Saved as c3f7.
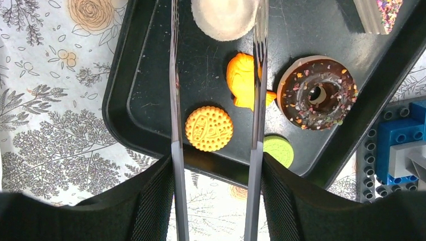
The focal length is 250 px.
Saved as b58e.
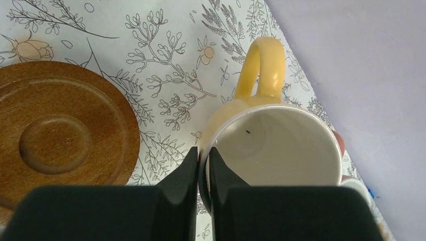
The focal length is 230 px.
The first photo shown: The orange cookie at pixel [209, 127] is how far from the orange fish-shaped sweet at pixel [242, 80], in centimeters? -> 5.8 centimeters
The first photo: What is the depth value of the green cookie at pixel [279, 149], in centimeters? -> 25.3 centimeters
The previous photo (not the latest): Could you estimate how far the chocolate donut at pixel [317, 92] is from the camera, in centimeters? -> 22.4 centimeters
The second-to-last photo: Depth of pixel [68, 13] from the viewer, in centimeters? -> 21.9 centimeters
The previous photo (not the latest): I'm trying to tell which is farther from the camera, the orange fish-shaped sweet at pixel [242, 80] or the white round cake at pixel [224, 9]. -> The orange fish-shaped sweet
